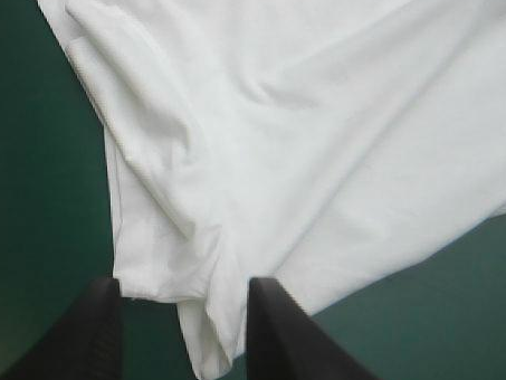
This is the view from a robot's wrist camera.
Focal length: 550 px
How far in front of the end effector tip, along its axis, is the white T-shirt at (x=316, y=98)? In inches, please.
Looks like 10.1in.
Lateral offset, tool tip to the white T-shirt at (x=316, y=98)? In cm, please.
8.9cm to the right, roughly.
